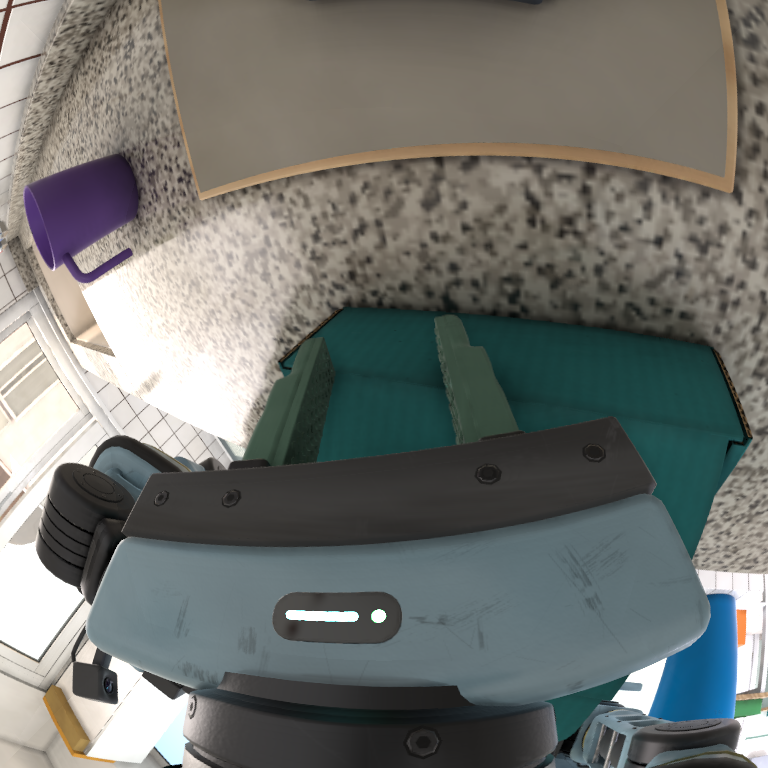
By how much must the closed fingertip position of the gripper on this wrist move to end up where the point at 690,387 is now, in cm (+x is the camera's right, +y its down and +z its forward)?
(13.0, 1.8, -4.3)

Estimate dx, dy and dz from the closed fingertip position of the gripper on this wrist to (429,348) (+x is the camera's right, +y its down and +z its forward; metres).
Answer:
(0.023, -0.001, 0.017)

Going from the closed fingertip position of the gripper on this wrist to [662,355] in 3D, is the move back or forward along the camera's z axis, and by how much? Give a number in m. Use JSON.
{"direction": "back", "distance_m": 0.023}

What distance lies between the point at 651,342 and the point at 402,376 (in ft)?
0.413

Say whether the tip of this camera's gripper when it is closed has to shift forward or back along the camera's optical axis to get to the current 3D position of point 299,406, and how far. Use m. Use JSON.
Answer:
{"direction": "back", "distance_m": 0.042}

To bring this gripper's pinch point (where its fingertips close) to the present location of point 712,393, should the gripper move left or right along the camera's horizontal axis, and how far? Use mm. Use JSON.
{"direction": "right", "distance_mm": 140}

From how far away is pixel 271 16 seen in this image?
0.347ft

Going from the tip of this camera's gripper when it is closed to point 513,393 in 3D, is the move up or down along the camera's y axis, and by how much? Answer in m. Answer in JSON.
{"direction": "down", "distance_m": 0.020}

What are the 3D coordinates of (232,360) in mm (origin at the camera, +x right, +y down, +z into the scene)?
(-161, -25, 351)

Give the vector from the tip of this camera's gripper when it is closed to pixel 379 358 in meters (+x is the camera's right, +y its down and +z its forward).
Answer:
(-0.002, 0.004, 0.018)

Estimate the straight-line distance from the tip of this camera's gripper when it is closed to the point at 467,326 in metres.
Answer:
0.053

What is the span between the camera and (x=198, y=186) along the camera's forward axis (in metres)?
0.206

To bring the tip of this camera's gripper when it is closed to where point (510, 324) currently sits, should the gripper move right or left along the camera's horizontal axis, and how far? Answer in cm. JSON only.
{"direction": "right", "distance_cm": 6.6}

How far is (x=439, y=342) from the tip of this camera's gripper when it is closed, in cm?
3.1

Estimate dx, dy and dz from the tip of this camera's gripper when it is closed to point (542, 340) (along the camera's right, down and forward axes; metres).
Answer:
(0.076, -0.004, 0.004)

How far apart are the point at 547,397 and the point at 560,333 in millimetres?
50

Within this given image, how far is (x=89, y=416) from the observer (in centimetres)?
113.7

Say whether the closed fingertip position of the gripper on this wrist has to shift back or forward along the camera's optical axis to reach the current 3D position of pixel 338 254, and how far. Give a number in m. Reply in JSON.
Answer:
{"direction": "forward", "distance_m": 0.055}

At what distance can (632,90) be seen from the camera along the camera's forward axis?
2.98 inches

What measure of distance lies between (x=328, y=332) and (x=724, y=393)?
20.9 cm
